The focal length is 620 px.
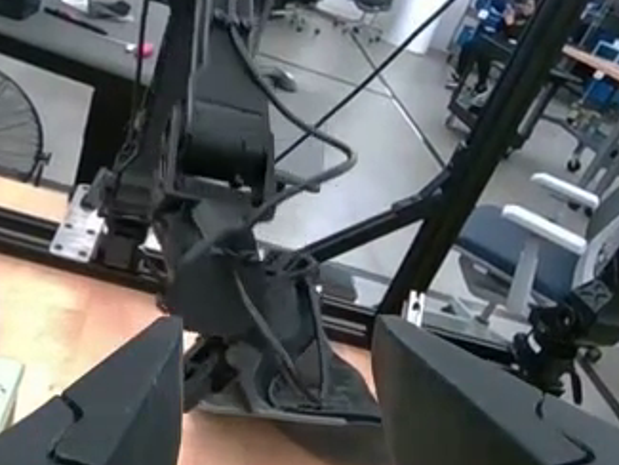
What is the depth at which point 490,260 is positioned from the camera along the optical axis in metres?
2.102

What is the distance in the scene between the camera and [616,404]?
265.2 cm

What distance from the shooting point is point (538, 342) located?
904mm

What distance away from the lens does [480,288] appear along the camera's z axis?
220.2 cm

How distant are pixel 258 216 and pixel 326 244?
0.341m

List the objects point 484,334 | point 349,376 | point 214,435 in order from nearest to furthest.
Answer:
1. point 214,435
2. point 349,376
3. point 484,334

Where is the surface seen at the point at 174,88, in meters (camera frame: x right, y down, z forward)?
(-0.139, -0.147, 0.616)

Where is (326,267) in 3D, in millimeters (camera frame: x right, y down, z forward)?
(23, 55, 977)

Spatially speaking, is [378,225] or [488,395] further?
[378,225]

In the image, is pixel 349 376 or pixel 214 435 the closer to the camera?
pixel 214 435

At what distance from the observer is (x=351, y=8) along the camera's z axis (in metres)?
5.818

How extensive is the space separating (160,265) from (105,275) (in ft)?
0.256

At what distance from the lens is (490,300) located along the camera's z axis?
2200 millimetres

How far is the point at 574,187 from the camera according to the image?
93.66 inches

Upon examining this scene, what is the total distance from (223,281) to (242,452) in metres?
0.288

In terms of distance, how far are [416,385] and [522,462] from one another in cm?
2.5

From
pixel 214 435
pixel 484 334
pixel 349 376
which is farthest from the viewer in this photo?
pixel 484 334

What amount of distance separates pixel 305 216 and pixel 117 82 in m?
2.154

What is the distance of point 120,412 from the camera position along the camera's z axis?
0.223ft

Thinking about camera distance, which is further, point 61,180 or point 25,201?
point 61,180

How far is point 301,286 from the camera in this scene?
1.546ft

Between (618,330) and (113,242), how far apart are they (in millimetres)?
657

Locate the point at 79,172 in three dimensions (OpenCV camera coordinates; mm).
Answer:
(-430, -112, 1101)
